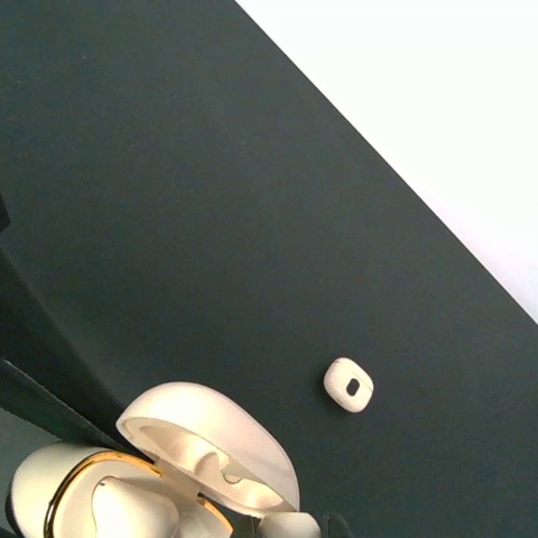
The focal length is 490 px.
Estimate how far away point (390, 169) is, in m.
0.70
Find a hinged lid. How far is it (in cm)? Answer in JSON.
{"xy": [181, 423], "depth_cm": 9.7}
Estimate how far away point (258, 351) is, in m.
0.48
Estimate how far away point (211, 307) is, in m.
0.48
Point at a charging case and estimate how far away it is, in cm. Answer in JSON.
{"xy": [220, 458], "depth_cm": 10.7}
